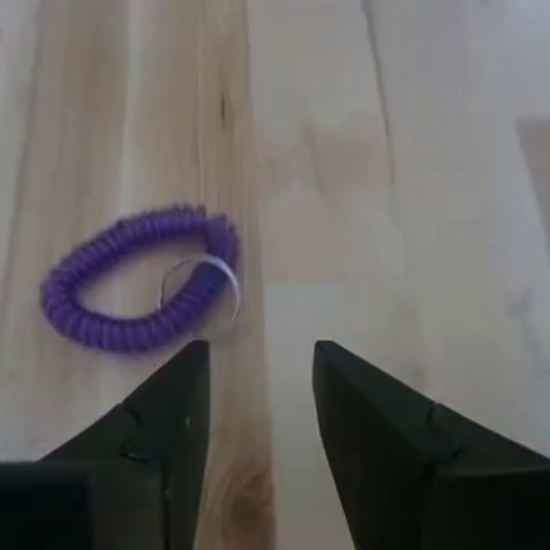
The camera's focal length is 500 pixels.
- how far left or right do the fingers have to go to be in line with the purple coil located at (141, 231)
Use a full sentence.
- The side-to-side move that centers the gripper on the purple coil located at (141, 231) is 3.4 centimeters left.
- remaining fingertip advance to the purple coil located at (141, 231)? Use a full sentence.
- The axial distance from the jaws to the purple coil located at (141, 231) is 5.1 centimeters.
